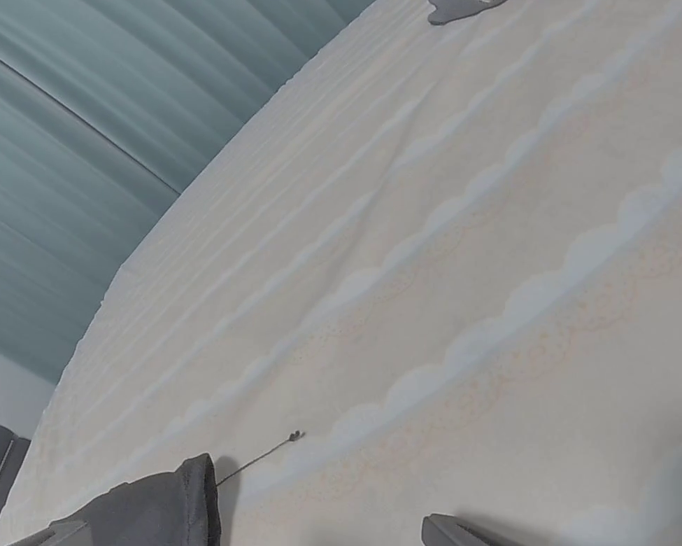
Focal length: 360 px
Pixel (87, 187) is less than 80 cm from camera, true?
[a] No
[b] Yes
a
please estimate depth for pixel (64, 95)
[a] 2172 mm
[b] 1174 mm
b
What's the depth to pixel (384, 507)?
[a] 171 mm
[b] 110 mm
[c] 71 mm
b
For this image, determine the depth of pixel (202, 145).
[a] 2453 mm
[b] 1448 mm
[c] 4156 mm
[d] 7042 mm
b
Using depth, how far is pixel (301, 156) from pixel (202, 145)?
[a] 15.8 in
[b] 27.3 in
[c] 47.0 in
c
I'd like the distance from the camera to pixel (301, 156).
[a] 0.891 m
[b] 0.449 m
b
